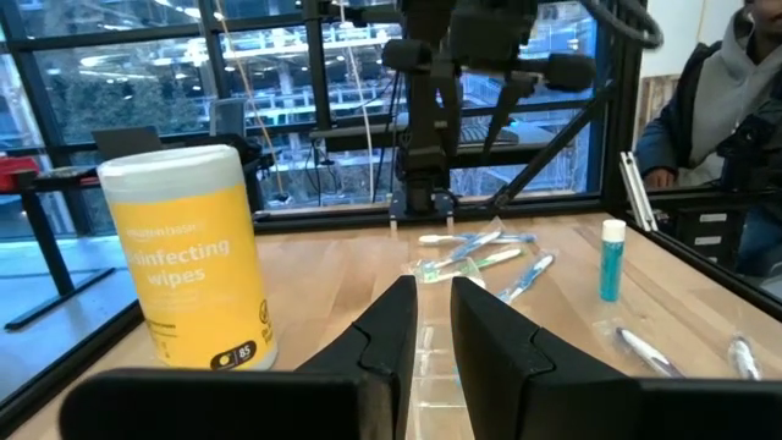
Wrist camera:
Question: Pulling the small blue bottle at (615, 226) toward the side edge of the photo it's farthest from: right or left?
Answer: Left.

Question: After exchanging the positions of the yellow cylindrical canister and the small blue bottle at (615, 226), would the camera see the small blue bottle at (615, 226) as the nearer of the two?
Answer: Yes.

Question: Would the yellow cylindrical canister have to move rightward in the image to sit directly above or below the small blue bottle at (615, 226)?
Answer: Yes.

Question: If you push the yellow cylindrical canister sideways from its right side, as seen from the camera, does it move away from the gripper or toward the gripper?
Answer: Away from the gripper.

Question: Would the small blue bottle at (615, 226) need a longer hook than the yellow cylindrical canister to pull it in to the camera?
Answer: Yes.

